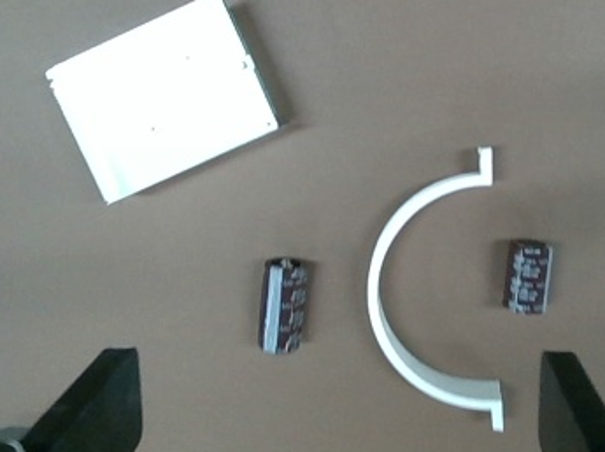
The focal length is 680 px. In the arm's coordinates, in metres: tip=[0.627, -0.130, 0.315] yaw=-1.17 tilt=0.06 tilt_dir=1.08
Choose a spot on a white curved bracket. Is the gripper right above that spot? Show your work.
White curved bracket: at (476, 395)
Going straight down, the gripper lands at: (385, 198)
Error right in the picture ≈ 0.062 m
Error up in the picture ≈ -0.139 m
Picture right, in the arm's axes = (cos(yaw), sin(yaw)) = (cos(-1.17), sin(-1.17)) = (0.390, -0.921)
Picture up, in the arm's axes = (-sin(yaw), cos(yaw)) = (0.921, 0.390)
Move = error right · picture right + error up · picture up = 0.062 · (0.390, -0.921) + (-0.139) · (0.921, 0.390) = (-0.104, -0.111) m
Target = tip + move = (0.627, -0.130) + (-0.104, -0.111) = (0.523, -0.241) m
Distance to move = √((-0.104)² + (-0.111)²) = 0.152 m
Lined up (within 0.02 m)? 0.152 ≥ 0.02, so no
